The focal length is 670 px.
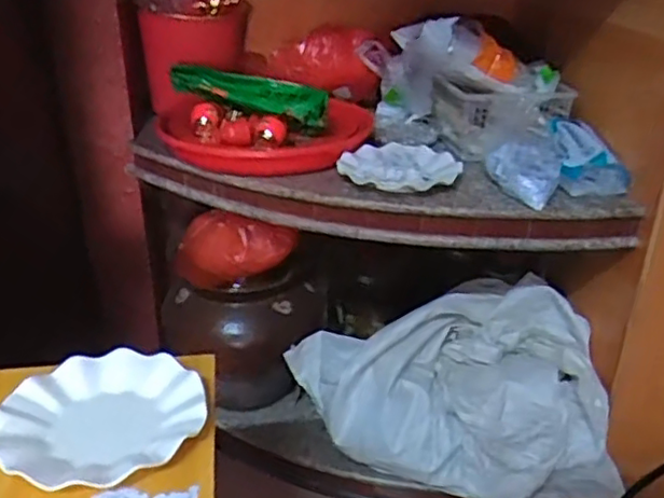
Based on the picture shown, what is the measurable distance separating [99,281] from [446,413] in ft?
2.508

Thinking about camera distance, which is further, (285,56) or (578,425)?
(285,56)

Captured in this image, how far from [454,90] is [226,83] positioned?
1.259 feet

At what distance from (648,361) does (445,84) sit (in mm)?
570

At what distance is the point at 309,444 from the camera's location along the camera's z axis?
1257 mm

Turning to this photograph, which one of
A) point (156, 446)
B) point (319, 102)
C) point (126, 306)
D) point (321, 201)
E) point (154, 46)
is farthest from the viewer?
point (126, 306)

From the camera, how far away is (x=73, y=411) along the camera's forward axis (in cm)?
67.6

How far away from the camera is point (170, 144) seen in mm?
1062

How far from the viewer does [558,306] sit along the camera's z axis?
1.119 m

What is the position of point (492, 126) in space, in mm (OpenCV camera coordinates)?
(253, -193, 1046)

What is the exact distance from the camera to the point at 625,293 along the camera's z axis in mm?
1010

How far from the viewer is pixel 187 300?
1264mm

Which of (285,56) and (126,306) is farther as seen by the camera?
(126,306)

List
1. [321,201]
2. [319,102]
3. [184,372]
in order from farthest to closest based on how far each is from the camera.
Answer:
[319,102]
[321,201]
[184,372]

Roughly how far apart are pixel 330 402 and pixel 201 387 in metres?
0.481

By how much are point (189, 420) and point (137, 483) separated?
77 millimetres

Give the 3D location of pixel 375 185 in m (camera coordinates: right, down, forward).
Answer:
(0.064, -0.092, 0.978)

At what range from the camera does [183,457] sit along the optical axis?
1.992 ft

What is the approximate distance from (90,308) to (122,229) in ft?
0.753

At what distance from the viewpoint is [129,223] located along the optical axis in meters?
1.308

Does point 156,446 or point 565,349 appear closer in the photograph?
point 156,446

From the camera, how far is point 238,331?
1209mm

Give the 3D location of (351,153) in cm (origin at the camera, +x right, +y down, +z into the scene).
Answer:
(3.1, -14.9, 104.4)
